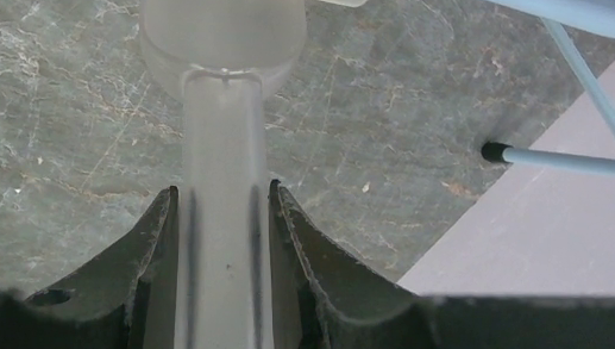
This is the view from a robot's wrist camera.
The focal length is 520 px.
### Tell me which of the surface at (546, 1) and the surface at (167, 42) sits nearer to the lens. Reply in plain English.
Between the surface at (546, 1) and the surface at (167, 42), the one more in the foreground is the surface at (167, 42).

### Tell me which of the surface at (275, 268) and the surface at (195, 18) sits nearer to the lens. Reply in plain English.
Between the surface at (275, 268) and the surface at (195, 18), the one more in the foreground is the surface at (275, 268).

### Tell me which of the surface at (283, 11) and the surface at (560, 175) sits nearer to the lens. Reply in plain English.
Between the surface at (283, 11) and the surface at (560, 175), the one more in the foreground is the surface at (283, 11).

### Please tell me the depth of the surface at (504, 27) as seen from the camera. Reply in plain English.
Along the camera's viewing axis, the surface at (504, 27) is 430 millimeters out.

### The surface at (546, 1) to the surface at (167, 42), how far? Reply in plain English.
Going straight from the surface at (546, 1) to the surface at (167, 42) covers 195 millimeters.

